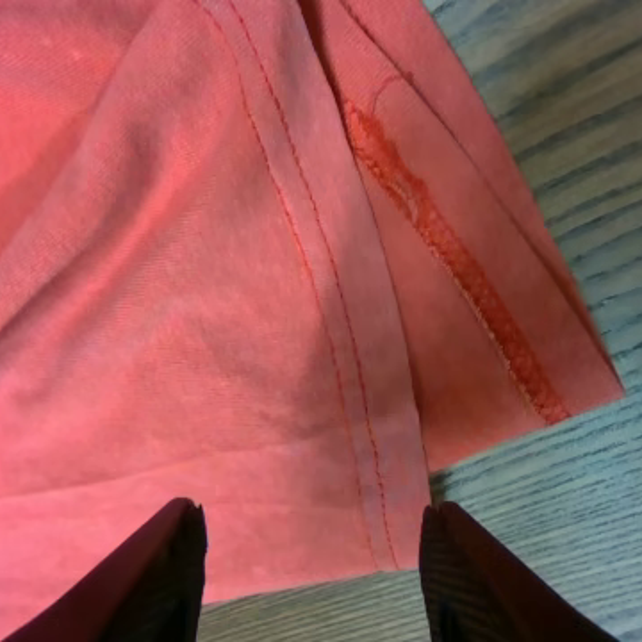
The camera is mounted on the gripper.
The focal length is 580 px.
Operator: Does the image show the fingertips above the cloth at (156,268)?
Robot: No
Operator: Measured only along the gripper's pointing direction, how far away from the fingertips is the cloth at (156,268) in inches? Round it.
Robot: 3
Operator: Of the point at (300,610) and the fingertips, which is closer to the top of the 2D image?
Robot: The fingertips
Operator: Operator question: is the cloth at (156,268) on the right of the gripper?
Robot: No
